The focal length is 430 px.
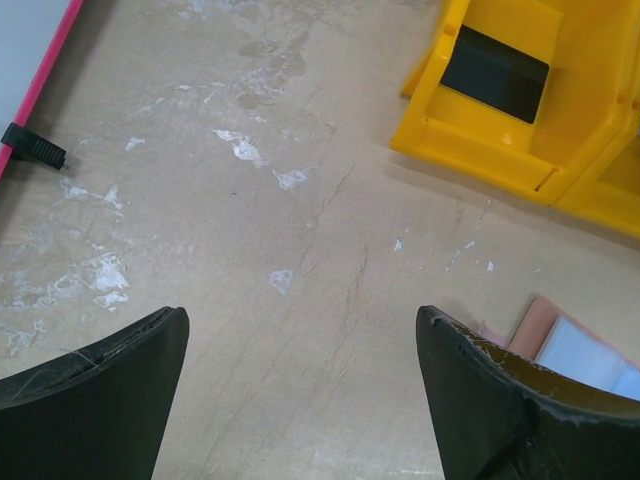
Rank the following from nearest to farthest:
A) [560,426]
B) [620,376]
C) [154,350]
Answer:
[560,426] → [154,350] → [620,376]

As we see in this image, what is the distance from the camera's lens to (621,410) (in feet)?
0.200

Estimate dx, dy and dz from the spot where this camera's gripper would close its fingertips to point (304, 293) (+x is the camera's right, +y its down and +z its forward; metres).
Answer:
(-0.004, 0.010, 0.142)

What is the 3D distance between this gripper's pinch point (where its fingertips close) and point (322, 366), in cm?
15.0

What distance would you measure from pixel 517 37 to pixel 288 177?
0.700ft

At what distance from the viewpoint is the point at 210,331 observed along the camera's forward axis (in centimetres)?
27.8

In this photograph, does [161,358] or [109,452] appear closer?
[109,452]

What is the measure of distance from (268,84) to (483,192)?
174 millimetres

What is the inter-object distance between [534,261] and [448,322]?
233mm

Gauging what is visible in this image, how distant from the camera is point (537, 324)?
31.2 centimetres

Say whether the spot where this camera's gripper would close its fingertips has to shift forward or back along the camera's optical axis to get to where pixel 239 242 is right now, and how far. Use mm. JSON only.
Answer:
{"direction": "forward", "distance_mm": 139}

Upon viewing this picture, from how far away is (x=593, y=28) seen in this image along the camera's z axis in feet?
0.950

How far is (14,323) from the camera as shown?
26.2cm

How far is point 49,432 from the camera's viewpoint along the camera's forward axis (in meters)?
0.072

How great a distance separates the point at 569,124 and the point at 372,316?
0.601ft

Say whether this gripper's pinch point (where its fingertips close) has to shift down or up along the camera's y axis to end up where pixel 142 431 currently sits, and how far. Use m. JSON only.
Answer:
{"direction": "down", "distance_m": 0.022}

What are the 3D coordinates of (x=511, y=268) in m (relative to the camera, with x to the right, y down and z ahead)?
(0.141, 0.021, 0.314)

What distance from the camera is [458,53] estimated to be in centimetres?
32.4

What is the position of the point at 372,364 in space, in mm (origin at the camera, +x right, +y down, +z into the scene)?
(36, 85, 291)

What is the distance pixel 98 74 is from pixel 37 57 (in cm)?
3.9

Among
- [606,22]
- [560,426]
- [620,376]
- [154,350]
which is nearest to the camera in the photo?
[560,426]

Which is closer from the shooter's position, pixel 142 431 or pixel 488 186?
pixel 142 431

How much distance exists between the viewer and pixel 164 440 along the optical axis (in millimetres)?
266

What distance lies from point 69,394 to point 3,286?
0.238 metres

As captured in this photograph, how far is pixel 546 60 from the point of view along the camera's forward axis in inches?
13.15

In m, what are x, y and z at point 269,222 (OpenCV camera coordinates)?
(-0.034, -0.012, 0.292)

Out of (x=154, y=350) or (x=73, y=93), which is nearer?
(x=154, y=350)
